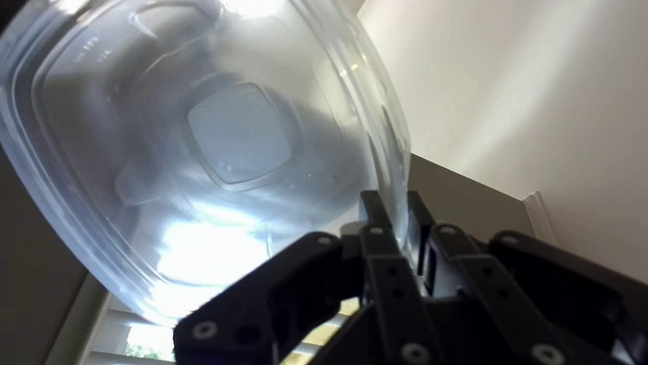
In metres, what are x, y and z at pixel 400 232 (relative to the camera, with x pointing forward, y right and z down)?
(0.168, 0.034, 0.022)

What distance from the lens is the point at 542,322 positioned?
0.08 meters

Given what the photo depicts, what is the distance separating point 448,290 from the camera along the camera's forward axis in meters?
0.11

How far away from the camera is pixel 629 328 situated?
9.0cm

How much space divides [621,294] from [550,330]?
0.04 meters

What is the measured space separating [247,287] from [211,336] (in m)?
0.02

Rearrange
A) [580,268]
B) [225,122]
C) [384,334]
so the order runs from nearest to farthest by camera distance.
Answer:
[384,334] → [580,268] → [225,122]

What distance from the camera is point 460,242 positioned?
0.398ft

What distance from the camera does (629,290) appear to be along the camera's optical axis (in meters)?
0.10

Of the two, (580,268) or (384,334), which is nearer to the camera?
(384,334)

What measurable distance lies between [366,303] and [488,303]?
0.100 feet

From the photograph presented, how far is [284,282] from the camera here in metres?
0.10

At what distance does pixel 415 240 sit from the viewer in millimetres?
145

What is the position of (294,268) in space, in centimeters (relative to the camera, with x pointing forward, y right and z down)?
(10.6, -0.9, 2.4)

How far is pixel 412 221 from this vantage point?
0.485 feet

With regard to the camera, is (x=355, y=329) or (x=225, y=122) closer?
(x=355, y=329)
